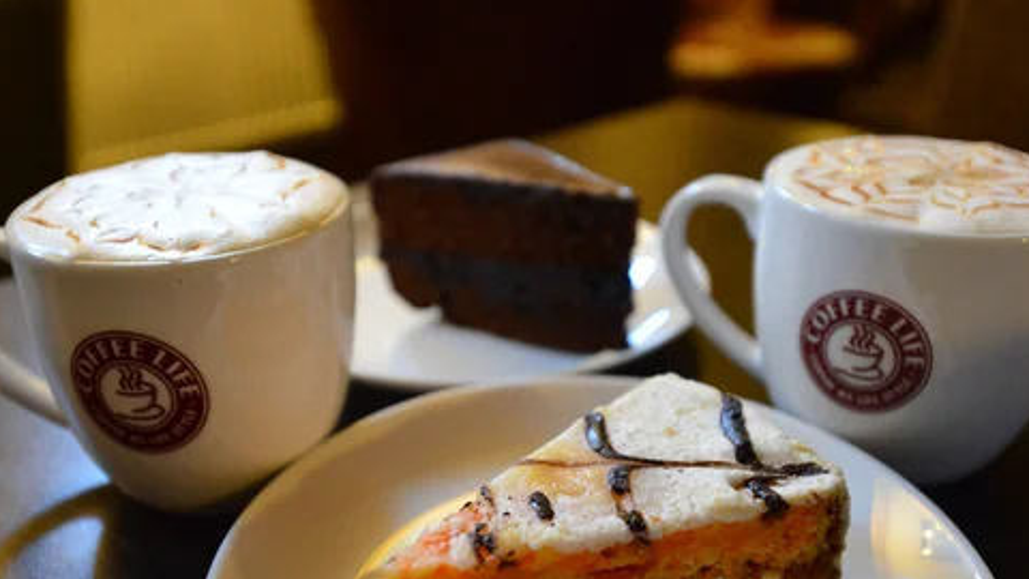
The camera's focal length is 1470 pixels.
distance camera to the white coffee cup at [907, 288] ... 380mm
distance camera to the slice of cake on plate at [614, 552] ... 354mm
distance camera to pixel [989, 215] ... 378mm
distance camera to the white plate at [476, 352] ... 512mm
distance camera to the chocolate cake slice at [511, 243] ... 536mm
